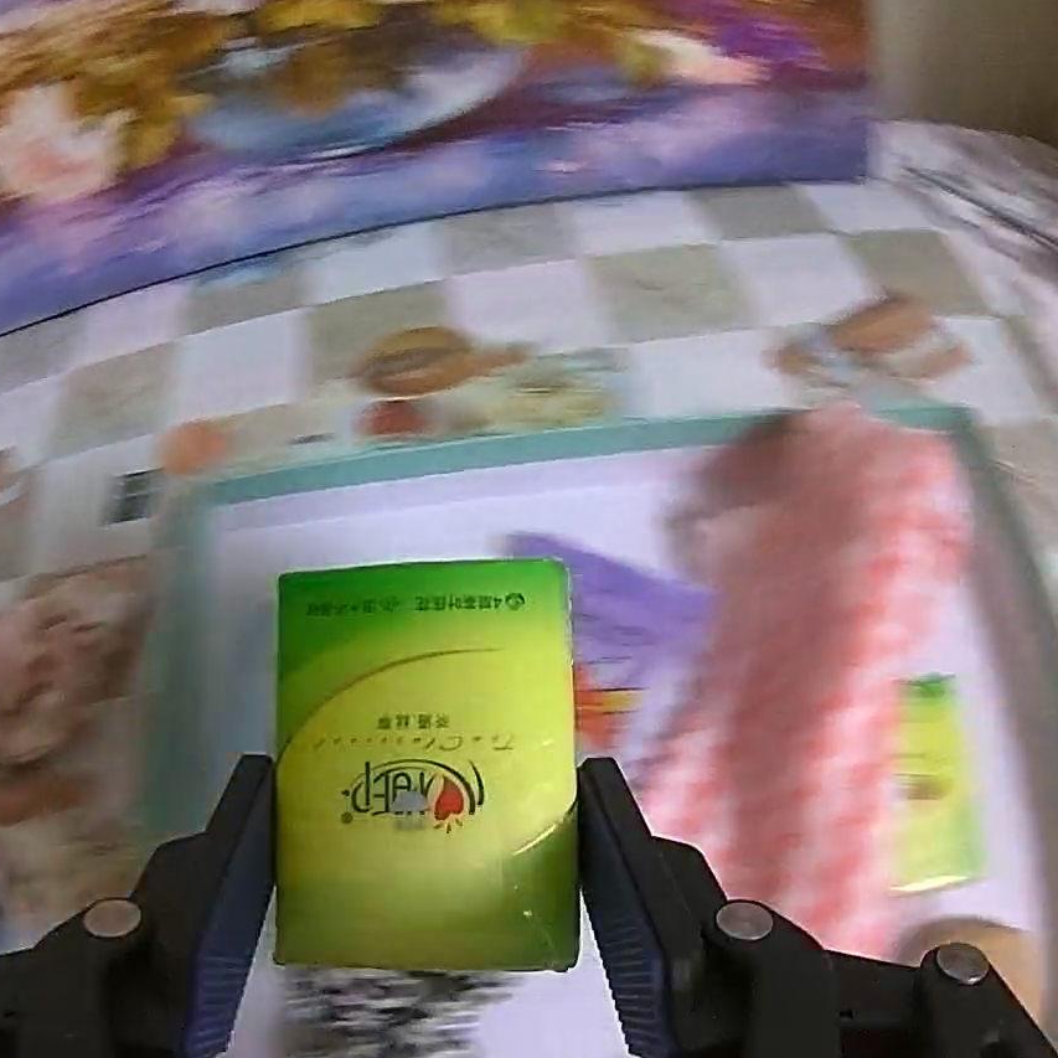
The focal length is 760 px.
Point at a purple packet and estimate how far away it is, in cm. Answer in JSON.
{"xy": [604, 582], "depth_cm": 22.9}
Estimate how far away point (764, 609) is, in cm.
21.1
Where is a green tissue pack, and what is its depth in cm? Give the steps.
Location: (427, 743)
Opposite edges: (276, 767), (576, 766)
Size in pixels = √((576 - 276)² + (767 - 766)²) = 300 px
Physical size ≈ 4.4 cm
Distance from the camera = focal length · physical size / size in pixels = 760 · 4.4 / 300 = 11.1 cm
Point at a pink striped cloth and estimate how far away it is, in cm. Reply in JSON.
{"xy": [815, 631], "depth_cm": 18.5}
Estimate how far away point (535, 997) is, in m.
0.19
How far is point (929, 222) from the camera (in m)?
0.30
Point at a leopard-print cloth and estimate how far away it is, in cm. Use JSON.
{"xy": [381, 1041], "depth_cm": 17.3}
